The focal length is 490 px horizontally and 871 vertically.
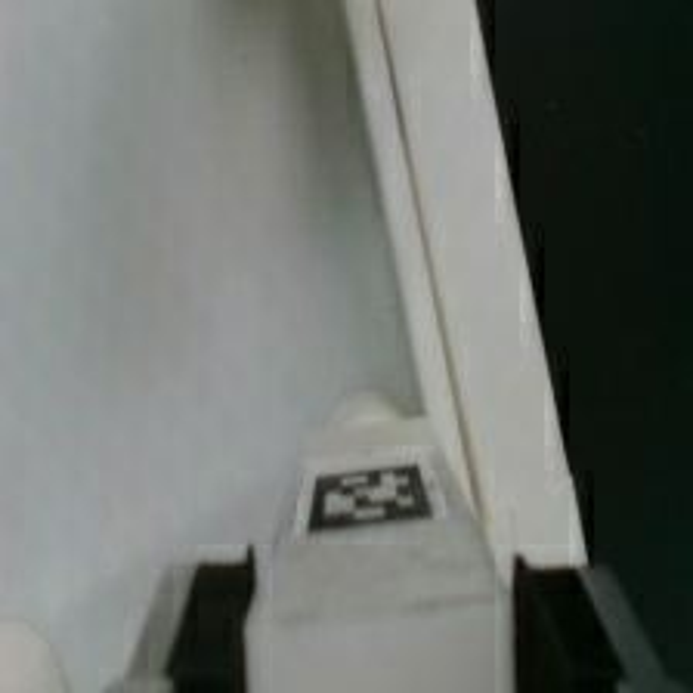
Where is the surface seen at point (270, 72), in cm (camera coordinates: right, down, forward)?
(-2.3, -4.3, 13.9)

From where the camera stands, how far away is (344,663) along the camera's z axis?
5.3cm

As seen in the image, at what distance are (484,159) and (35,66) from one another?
0.124 m

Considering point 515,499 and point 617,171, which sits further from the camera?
point 617,171

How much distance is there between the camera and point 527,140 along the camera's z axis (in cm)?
14.1

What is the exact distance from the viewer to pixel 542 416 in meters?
0.116

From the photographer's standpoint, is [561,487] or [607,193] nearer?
[561,487]

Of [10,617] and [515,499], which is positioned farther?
[10,617]

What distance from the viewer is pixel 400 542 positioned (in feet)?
0.209

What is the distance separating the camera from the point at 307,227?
0.141 meters

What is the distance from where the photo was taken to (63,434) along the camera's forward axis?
0.144m

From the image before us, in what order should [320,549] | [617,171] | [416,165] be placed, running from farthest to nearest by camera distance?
[617,171], [416,165], [320,549]

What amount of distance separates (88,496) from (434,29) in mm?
122

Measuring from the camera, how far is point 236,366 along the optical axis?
144 millimetres

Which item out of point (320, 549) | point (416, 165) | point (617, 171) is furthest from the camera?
point (617, 171)

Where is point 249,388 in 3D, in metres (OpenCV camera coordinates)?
(-0.030, 0.008, 0.144)

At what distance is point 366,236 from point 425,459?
6.2 cm

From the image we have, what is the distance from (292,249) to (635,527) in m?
0.112

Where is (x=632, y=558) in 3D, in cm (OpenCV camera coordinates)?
(8.4, 3.7, 14.7)

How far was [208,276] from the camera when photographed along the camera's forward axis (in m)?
0.142

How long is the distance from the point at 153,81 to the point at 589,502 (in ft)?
0.474

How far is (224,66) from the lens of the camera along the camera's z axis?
139mm

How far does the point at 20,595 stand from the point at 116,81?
91 millimetres
